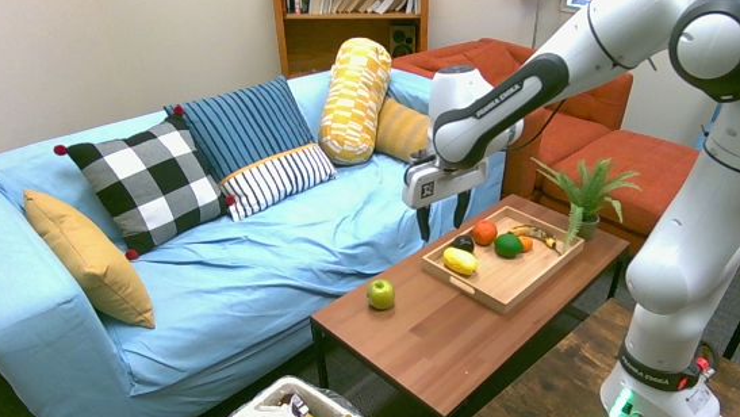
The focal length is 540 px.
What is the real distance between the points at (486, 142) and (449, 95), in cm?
14.8
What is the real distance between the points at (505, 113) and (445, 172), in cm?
24.9
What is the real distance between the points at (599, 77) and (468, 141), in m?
0.21
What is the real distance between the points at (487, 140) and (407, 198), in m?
0.24
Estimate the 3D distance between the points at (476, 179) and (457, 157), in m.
0.25
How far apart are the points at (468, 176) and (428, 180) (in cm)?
10.6
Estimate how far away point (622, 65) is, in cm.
75.5
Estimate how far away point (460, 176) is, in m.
1.09
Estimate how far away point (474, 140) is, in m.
0.85
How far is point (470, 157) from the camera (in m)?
0.88
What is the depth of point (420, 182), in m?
1.02
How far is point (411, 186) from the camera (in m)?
1.02
